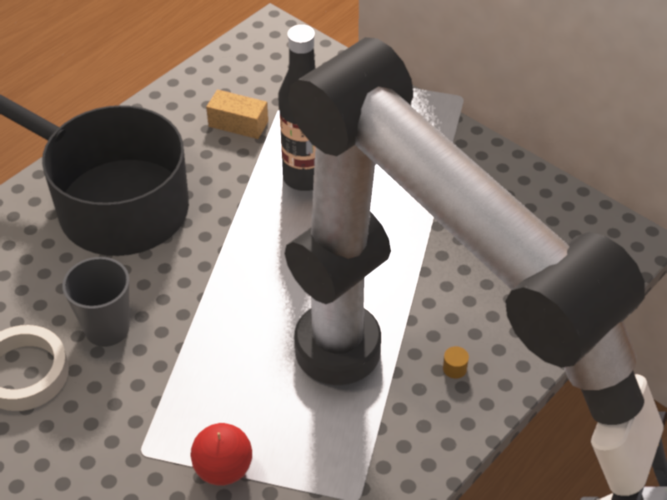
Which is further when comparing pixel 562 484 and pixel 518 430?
pixel 562 484

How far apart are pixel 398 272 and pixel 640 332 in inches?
28.05

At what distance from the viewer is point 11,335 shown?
1345 millimetres

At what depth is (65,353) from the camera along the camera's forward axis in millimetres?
1334

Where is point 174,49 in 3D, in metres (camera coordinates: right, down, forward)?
(-0.358, -0.452, 2.681)

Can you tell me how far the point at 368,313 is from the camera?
1349mm

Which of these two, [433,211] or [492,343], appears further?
[492,343]

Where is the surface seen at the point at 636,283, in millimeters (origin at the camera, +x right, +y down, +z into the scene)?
(236, 26, 928)

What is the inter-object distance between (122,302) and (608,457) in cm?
58.6

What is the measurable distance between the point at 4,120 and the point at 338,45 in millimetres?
1082

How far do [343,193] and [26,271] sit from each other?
20.02 inches

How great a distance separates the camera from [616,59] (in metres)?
1.671

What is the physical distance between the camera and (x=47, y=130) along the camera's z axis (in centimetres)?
146.1

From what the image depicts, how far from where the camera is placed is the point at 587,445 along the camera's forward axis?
2.008m

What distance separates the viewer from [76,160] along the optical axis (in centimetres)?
151.5

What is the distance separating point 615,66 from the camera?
1.679 metres

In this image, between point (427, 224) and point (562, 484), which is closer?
point (427, 224)
